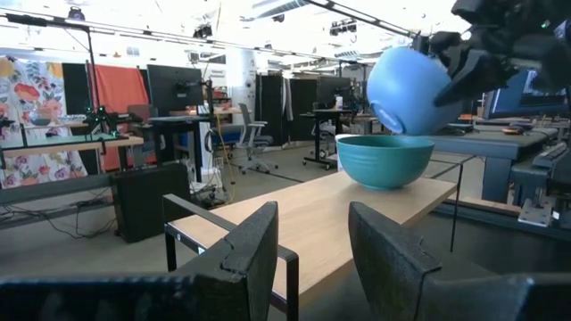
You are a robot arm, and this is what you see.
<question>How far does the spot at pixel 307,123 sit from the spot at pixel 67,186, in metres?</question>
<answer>3.94 m</answer>
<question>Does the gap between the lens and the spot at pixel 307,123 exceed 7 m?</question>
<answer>No</answer>
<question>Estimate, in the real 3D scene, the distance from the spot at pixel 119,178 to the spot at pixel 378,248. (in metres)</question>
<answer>2.58 m</answer>
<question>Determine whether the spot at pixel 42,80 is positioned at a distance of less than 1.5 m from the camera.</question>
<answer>No</answer>
